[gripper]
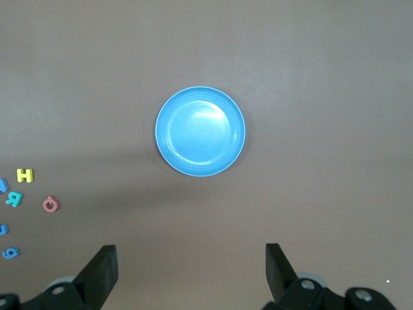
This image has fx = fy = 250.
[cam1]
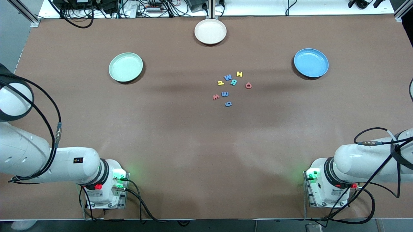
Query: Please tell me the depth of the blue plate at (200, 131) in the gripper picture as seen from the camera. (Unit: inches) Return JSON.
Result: {"estimate_in": 22.5}
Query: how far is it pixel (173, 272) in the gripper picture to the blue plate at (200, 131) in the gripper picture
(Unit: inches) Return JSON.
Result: {"estimate_in": 14.0}
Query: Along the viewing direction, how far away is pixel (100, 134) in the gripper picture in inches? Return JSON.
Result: {"estimate_in": 22.7}
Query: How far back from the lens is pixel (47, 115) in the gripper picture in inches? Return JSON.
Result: {"estimate_in": 22.4}
